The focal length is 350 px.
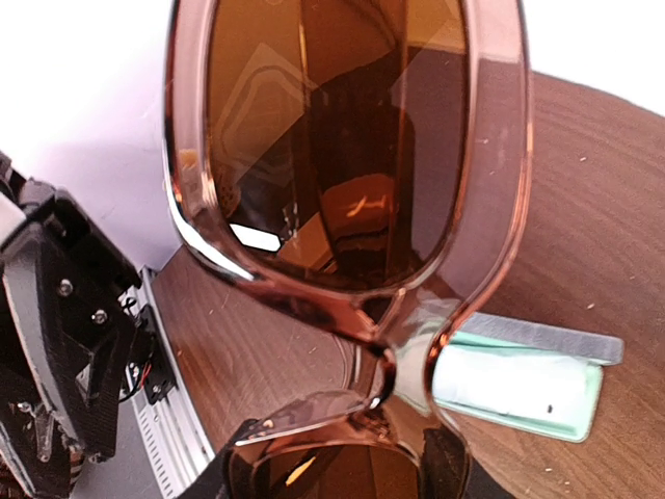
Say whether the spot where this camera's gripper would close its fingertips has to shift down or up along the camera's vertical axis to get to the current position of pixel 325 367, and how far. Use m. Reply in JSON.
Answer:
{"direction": "down", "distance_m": 0.077}

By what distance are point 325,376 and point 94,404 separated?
0.986 feet

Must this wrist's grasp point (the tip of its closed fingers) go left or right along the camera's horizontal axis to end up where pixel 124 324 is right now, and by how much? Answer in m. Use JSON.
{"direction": "left", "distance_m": 0.096}

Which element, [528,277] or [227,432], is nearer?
[528,277]

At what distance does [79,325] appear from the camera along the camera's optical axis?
115mm

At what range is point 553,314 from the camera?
0.28 m

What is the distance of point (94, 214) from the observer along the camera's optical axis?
56.4cm

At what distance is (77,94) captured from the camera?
0.44 m

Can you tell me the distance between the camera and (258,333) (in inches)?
17.38

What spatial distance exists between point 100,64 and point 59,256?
0.54 meters

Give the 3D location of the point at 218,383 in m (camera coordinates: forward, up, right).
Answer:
(0.431, -0.182, -0.160)

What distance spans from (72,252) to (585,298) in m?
0.38

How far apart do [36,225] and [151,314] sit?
54.7 cm

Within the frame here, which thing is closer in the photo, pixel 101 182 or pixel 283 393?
pixel 283 393

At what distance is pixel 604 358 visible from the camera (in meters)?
0.18

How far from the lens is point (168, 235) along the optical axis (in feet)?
2.20

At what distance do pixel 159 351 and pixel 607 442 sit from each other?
60.4cm

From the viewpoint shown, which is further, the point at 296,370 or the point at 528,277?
the point at 296,370

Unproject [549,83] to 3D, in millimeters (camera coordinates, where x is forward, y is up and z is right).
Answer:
(410, 236, 306)

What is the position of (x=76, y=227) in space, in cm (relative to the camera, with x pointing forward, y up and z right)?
(12.2, 0.8, -11.2)

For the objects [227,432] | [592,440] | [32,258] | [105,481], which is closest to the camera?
[32,258]

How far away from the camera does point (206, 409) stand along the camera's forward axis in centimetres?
41.9

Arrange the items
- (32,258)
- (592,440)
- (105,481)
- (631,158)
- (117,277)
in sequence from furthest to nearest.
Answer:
(105,481)
(631,158)
(592,440)
(117,277)
(32,258)

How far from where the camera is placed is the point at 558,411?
236 mm

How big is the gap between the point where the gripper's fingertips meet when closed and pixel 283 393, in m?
0.32

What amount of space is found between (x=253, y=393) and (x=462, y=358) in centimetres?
25.3

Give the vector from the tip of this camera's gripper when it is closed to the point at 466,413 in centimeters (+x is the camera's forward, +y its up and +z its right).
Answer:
(18.3, -9.3, 11.2)
